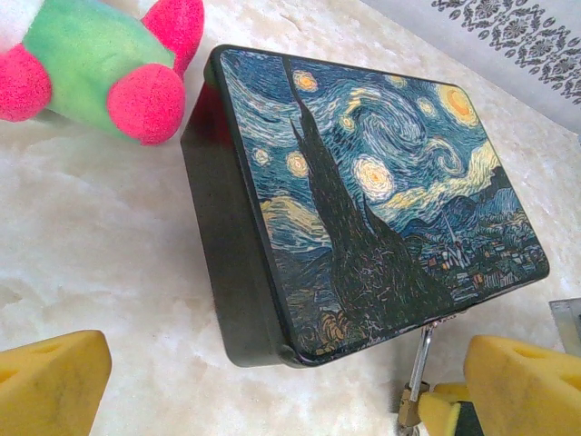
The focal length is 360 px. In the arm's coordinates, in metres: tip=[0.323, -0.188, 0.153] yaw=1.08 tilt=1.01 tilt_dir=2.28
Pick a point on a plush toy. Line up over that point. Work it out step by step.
Plush toy: pixel (79, 59)
Where the gripper would land: (166, 373)
Error right in the picture ≈ -0.081 m
Error up in the picture ≈ 0.149 m
Picture right, in the arm's axes = (cos(yaw), sin(yaw)) = (cos(1.08), sin(1.08)) = (0.471, 0.882)
Picture up, in the arm's axes = (-sin(yaw), cos(yaw)) = (-0.882, 0.471)
Move = error right · picture right + error up · picture up = -0.081 · (0.471, 0.882) + 0.149 · (-0.882, 0.471) = (-0.170, -0.001) m
Goal = tip + move = (0.323, -0.188) + (-0.170, -0.001) = (0.153, -0.189) m
Length of the move = √((-0.170)² + (-0.001)²) = 0.170 m
Already lined up (within 0.02 m)? 0.170 ≥ 0.02, so no
